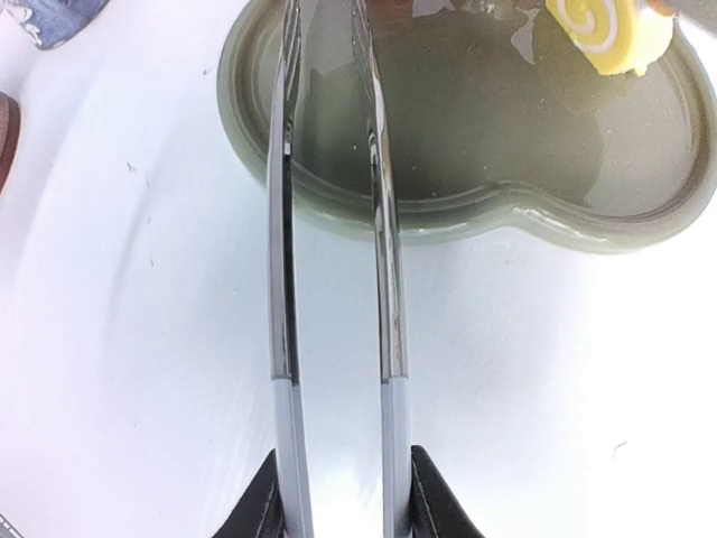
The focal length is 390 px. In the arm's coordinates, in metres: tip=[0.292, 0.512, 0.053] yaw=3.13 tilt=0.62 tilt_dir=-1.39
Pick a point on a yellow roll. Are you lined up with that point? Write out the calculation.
Yellow roll: at (611, 28)
Going straight down, the gripper lands at: (366, 420)
Error right in the image: about 0.107 m
Error up in the image: about 0.148 m
Image right, in the arm's axes = (cos(yaw), sin(yaw)) = (cos(3.13), sin(3.13)) = (-1.000, 0.012)
Image up, in the arm's axes = (-sin(yaw), cos(yaw)) = (-0.012, -1.000)
Move = error right * image right + error up * image up = 0.107 * (-1.000, 0.012) + 0.148 * (-0.012, -1.000) = (-0.109, -0.147) m
New position = tip + move = (0.292, 0.512) + (-0.109, -0.147) = (0.183, 0.365) m
Length of the move = sqrt((-0.109)^2 + (-0.147)^2) = 0.183 m
Lined up (within 0.02 m)? 0.183 >= 0.02, so no
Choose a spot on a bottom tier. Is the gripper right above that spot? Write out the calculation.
Bottom tier: at (448, 207)
Going straight down, the gripper lands at: (366, 420)
Error right in the image: about 0.033 m
Error up in the image: about 0.081 m
Image right, in the arm's axes = (cos(yaw), sin(yaw)) = (cos(3.13), sin(3.13)) = (-1.000, 0.012)
Image up, in the arm's axes = (-sin(yaw), cos(yaw)) = (-0.012, -1.000)
Move = error right * image right + error up * image up = 0.033 * (-1.000, 0.012) + 0.081 * (-0.012, -1.000) = (-0.034, -0.081) m
New position = tip + move = (0.292, 0.512) + (-0.034, -0.081) = (0.258, 0.431) m
Length of the move = sqrt((-0.034)^2 + (-0.081)^2) = 0.088 m
Lined up (within 0.02 m)? 0.088 >= 0.02, so no
